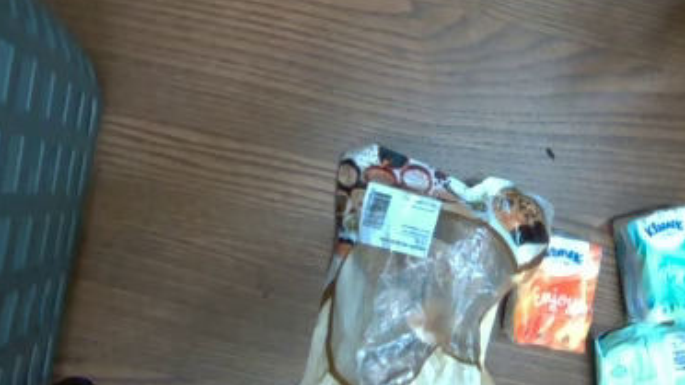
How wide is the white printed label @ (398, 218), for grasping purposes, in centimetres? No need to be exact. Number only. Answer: 5
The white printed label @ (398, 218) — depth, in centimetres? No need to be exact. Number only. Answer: 38
